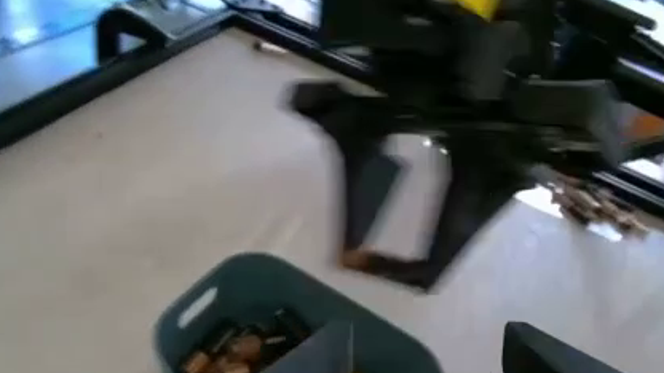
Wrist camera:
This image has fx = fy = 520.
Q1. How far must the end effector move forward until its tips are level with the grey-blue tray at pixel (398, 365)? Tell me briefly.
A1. 18.5 cm ahead.

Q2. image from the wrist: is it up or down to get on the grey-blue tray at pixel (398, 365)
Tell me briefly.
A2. Down.

